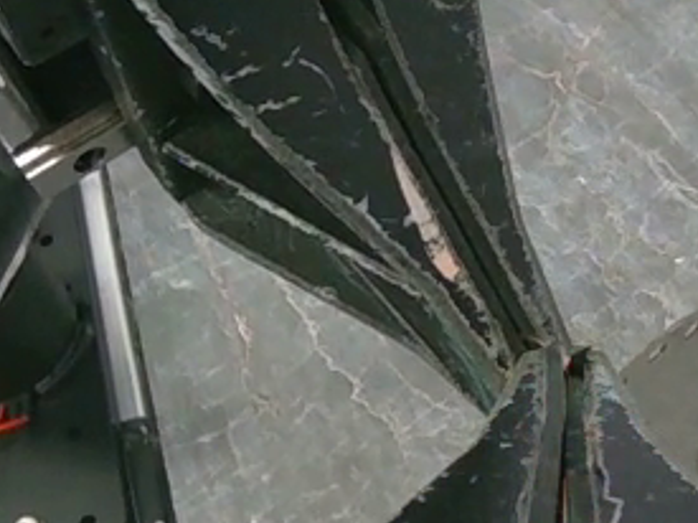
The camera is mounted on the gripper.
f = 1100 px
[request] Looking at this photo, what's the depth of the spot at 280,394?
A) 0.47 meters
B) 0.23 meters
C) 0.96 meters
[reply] A
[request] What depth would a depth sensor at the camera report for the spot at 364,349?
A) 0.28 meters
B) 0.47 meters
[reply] B
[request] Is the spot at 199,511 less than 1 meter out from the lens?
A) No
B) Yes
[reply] B
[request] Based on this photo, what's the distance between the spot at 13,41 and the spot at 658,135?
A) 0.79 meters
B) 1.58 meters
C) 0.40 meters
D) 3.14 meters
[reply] C
